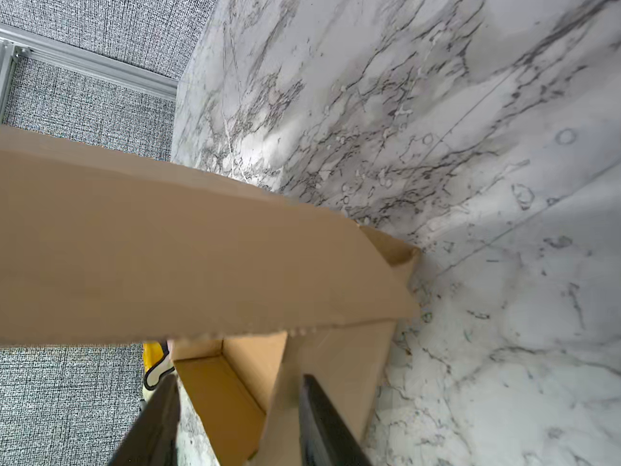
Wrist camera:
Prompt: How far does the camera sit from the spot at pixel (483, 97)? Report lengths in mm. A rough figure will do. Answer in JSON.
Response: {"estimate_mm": 157}

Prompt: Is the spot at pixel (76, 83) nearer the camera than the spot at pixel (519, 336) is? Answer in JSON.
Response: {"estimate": false}

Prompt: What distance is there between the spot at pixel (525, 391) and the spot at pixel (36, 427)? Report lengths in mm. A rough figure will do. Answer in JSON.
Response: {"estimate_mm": 812}

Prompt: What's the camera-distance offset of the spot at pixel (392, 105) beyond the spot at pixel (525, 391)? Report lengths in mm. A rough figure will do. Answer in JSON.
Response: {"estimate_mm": 58}

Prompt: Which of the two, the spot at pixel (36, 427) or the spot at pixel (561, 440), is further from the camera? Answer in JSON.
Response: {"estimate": "spot at pixel (36, 427)"}

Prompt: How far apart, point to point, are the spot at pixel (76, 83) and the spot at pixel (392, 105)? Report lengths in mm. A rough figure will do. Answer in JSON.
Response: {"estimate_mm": 832}

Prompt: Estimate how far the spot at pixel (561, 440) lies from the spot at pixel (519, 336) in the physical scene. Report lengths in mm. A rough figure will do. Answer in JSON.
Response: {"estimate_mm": 30}

